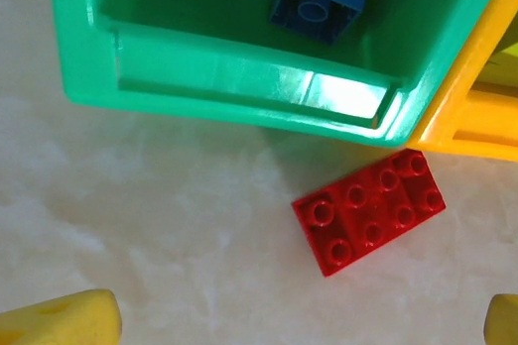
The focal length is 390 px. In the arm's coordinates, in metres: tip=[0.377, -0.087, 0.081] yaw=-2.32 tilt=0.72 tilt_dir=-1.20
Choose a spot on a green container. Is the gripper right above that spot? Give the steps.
Green container: pixel (152, 43)
Where the gripper would land: (240, 285)
Error right in the image ≈ -0.038 m
Error up in the image ≈ 0.074 m
Image right, in the arm's axes = (cos(yaw), sin(yaw)) = (cos(-2.32), sin(-2.32)) = (-0.681, -0.732)
Image up, in the arm's axes = (-sin(yaw), cos(yaw)) = (0.732, -0.681)
Move = error right × image right + error up × image up = -0.038 × (-0.681, -0.732) + 0.074 × (0.732, -0.681) = (0.080, -0.023) m
New position = tip + move = (0.377, -0.087) + (0.080, -0.023) = (0.457, -0.110) m
Length of the move = √(0.080² + (-0.023)²) = 0.083 m
Lined up (within 0.02 m)? 0.083 ≥ 0.02, so no
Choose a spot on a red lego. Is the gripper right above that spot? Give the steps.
Red lego: pixel (357, 214)
Where the gripper would land: (240, 285)
Error right in the image ≈ 0.042 m
Error up in the image ≈ 0.028 m
Image right, in the arm's axes = (cos(yaw), sin(yaw)) = (cos(-2.32), sin(-2.32)) = (-0.681, -0.732)
Image up, in the arm's axes = (-sin(yaw), cos(yaw)) = (0.732, -0.681)
Move = error right × image right + error up × image up = 0.042 × (-0.681, -0.732) + 0.028 × (0.732, -0.681) = (-0.008, -0.050) m
New position = tip + move = (0.377, -0.087) + (-0.008, -0.050) = (0.369, -0.137) m
Length of the move = √((-0.008)² + (-0.050)²) = 0.051 m
Lined up (within 0.02 m)? 0.051 ≥ 0.02, so no
